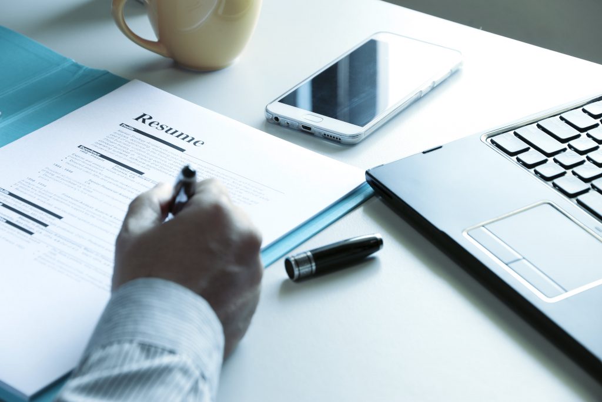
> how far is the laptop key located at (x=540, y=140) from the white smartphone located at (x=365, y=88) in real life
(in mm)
143
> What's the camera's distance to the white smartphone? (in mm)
717
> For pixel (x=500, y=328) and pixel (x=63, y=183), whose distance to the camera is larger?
pixel (x=63, y=183)
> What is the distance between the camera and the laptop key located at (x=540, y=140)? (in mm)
634
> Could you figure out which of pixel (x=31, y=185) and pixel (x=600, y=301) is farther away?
pixel (x=31, y=185)
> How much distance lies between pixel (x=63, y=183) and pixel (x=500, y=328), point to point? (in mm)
281
